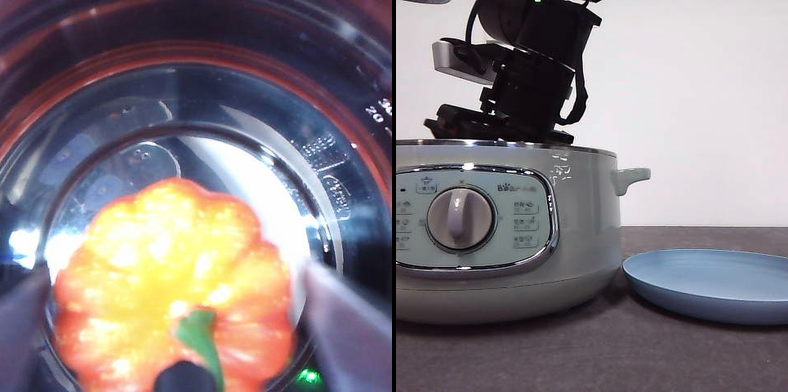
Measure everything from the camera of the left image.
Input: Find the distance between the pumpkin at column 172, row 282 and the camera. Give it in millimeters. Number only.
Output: 108
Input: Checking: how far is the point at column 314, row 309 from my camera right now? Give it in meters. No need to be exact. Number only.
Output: 0.12
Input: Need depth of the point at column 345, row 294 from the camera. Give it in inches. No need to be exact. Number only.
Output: 4
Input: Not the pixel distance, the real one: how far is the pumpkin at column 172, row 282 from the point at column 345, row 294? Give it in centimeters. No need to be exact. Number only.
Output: 5
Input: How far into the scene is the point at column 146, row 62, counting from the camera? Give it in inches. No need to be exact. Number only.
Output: 6
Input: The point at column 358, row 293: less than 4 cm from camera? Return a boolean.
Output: False
